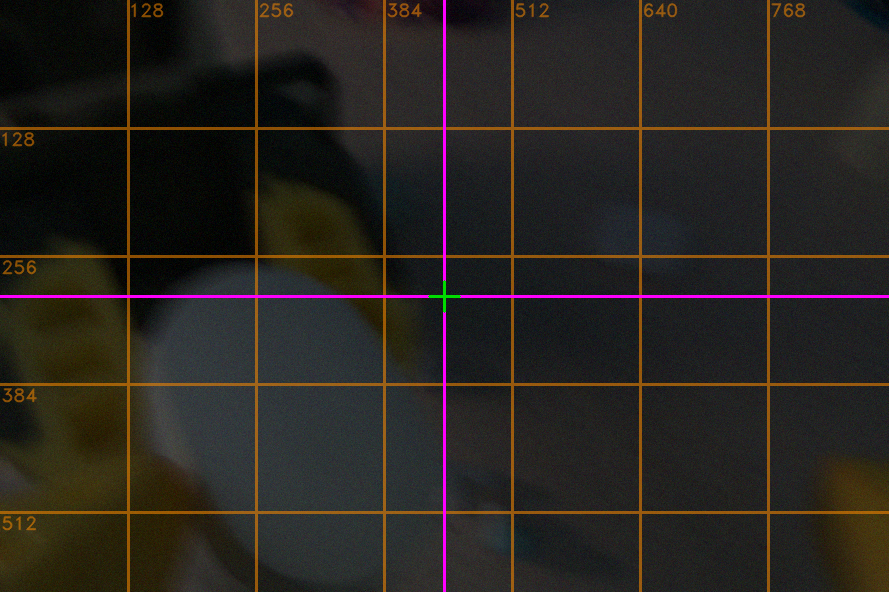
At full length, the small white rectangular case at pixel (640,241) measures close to 6 cm.
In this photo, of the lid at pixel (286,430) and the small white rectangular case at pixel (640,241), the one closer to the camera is the lid.
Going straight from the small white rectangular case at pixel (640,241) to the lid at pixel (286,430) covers 33 cm.
